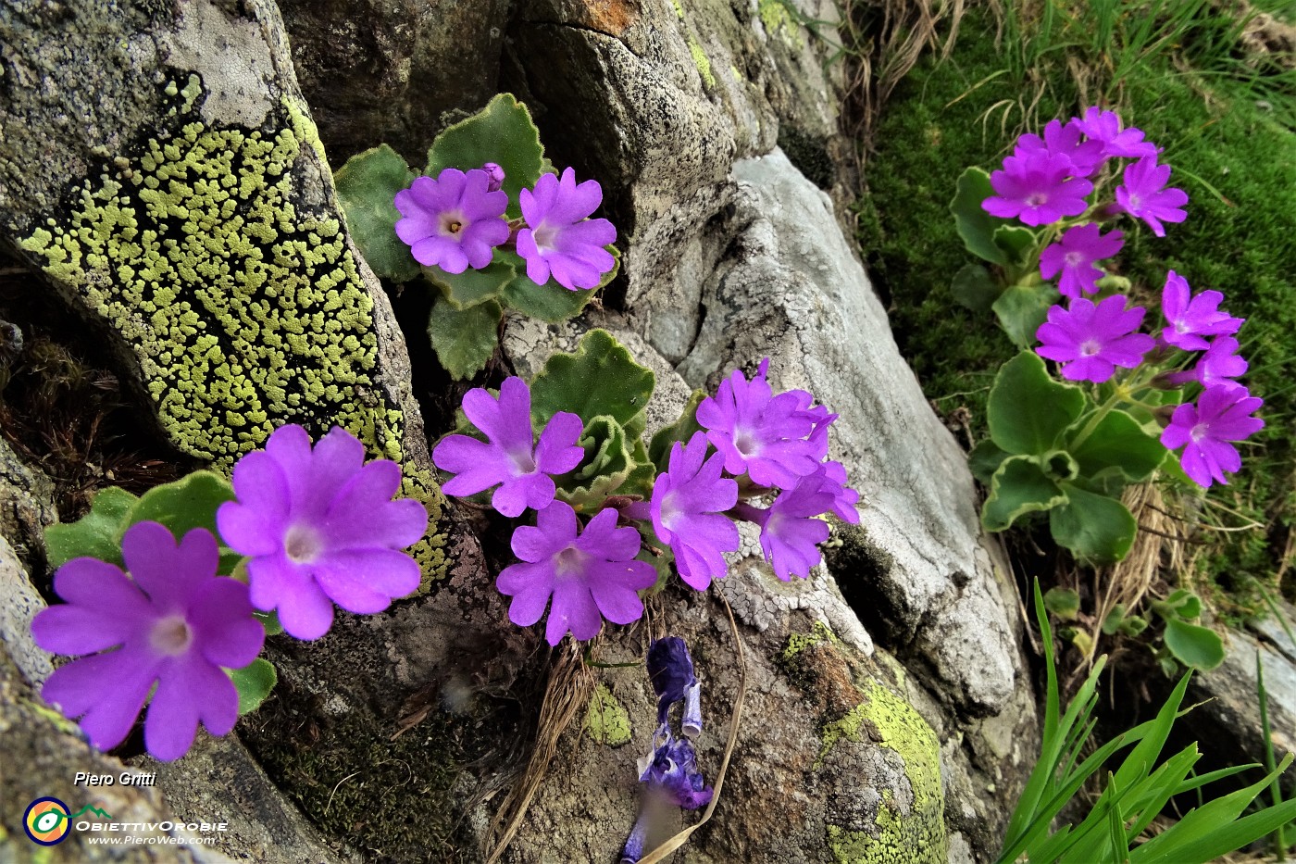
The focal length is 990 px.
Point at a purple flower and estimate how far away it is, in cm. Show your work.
Position in the image: (151, 641)
Edge pixels: (109, 747), (194, 530)
Apparent span = √((194 − 109)² + (747 − 530)²) = 233 px
Real span ≈ 2.6 cm
Depth = focal length × real span / apparent span = 990 × 2.6 / 233 = 11.0 cm
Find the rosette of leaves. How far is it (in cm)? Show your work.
Position in the image: (469, 288)
Edge pixels: (433, 140), (492, 353)
Apparent span = √((492 − 433)² + (353 − 140)²) = 221 px
Real span ≈ 4.2 cm
Depth = focal length × real span / apparent span = 990 × 4.2 / 221 = 18.8 cm
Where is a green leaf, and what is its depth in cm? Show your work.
Position in the image: (376, 209)
Edge pixels: (366, 151), (392, 279)
Apparent span = √((392 − 366)² + (279 − 151)²) = 131 px
Real span ≈ 2.4 cm
Depth = focal length × real span / apparent span = 990 × 2.4 / 131 = 18.1 cm
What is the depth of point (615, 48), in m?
0.20
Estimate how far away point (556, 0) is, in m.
0.20
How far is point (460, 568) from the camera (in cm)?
17.6
